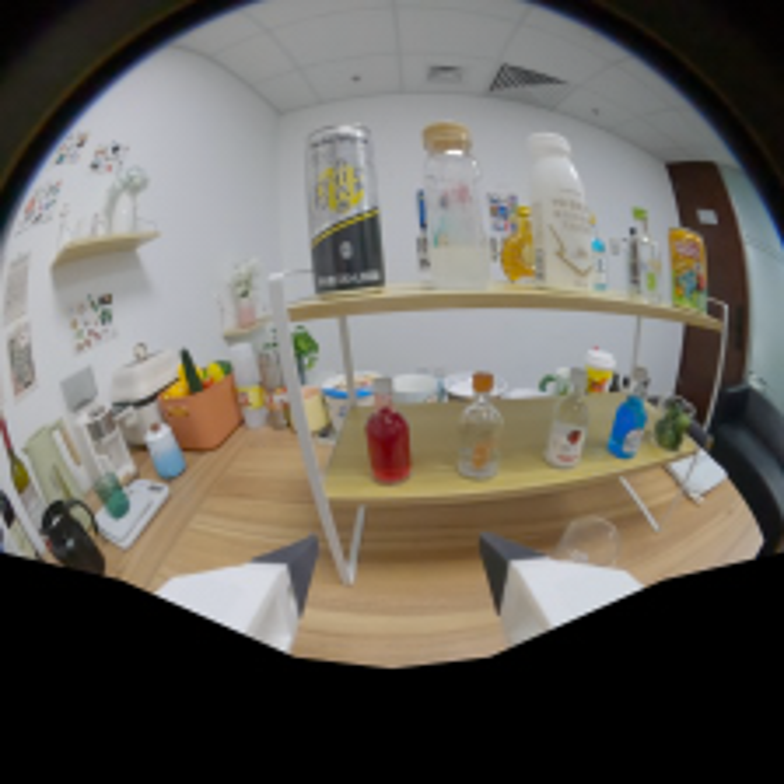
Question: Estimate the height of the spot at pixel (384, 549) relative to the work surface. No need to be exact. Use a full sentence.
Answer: Relative to the work surface, the height of the spot at pixel (384, 549) is 0 centimeters.

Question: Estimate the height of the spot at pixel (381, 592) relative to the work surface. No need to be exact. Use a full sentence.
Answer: The spot at pixel (381, 592) is 0 centimeters above the work surface.

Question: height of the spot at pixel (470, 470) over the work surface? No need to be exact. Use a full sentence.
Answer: Measured up from the work surface, the spot at pixel (470, 470) is at 17 centimeters.

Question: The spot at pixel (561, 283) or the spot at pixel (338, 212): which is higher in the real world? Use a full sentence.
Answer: The one that's higher is the spot at pixel (338, 212).

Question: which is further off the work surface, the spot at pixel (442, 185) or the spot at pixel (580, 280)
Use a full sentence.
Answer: The one that's higher is the spot at pixel (442, 185).

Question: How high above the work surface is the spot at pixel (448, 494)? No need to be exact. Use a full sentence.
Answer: The spot at pixel (448, 494) is 16 centimeters above the work surface.

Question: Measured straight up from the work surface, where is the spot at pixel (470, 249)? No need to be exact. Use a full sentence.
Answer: Relative to the work surface, the height of the spot at pixel (470, 249) is 36 centimeters.

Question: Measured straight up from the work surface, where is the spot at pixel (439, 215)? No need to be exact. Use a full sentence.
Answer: The spot at pixel (439, 215) is 38 centimeters above the work surface.

